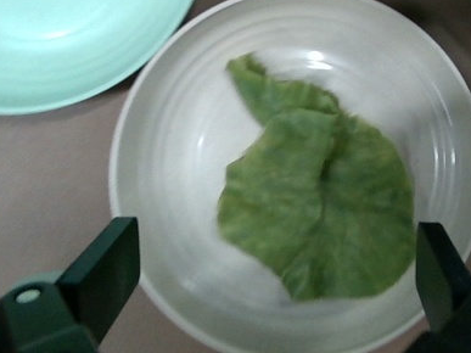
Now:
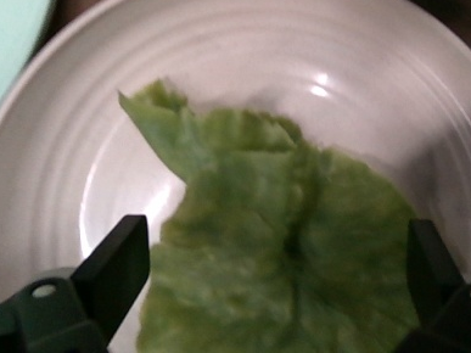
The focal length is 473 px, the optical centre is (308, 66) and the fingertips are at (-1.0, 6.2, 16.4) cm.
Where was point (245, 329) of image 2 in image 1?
[289, 220]
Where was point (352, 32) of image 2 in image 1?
[382, 43]
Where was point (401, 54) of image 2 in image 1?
[411, 63]
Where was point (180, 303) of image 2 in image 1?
[246, 201]
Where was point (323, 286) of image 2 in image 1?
[339, 201]
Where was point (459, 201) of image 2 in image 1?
[430, 161]
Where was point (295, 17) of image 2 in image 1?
[347, 27]
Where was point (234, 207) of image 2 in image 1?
[294, 144]
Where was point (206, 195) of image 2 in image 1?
[277, 134]
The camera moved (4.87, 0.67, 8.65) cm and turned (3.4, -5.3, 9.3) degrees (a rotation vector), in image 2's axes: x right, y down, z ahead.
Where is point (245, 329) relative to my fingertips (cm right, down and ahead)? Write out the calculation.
Same point in image 1: (289, 220)
Lens distortion: small
With the camera's turn undone = (289, 220) rotated by (-3.4, 5.3, -9.3) degrees = (361, 250)
Disparity in x = 361 − 245 = 116 px
Pixels from centre = 361 − 308 = 53 px
Depth = (focal length × move right − pixels from centre × move ahead) ÷ disparity = (473 × 4.87 − 53 × 8.65) ÷ 116 = (2303.51 − 458.45) ÷ 116 = 1845.06 ÷ 116 = 15.9 cm
Right of the camera = (x − centre x) × depth ÷ focal length = (245 − 308) × 15.9 ÷ 473 = -2.1 cm
Down from the camera = (y − centre y) × depth ÷ focal length = (329 − 66) × 15.9 ÷ 473 = 8.8 cm
From the fingertips = (right, down, depth) − fingertips = (-2.1, 8.8, 15.9) − (-1.0, 6.2, 16.4) = (-1.1, 2.6, -0.5) cm
Between the fingers? no
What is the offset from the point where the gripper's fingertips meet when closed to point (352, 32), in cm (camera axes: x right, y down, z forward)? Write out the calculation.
Same point in image 1: (382, 43)
Lens distortion: small
With the camera's turn undone = (382, 43) rotated by (-3.4, 5.3, -9.3) degrees = (425, 55)
Disparity in x = 425 − 352 = 73 px
Pixels from centre = 425 − 308 = 117 px
Depth = (focal length × move right − pixels from centre × move ahead) ÷ disparity = (473 × 4.87 − 117 × 8.65) ÷ 73 = (2303.51 − 1012.05) ÷ 73 = 1291.46 ÷ 73 = 17.7 cm
Right of the camera = (x − centre x) × depth ÷ focal length = (352 − 308) × 17.7 ÷ 473 = 1.6 cm
Down from the camera = (y − centre y) × depth ÷ focal length = (32 − 66) × 17.7 ÷ 473 = -1.3 cm
From the fingertips = (right, down, depth) − fingertips = (1.6, -1.3, 17.7) − (-1.0, 6.2, 16.4) = (2.6, -7.5, 1.3) cm
Between the fingers? no
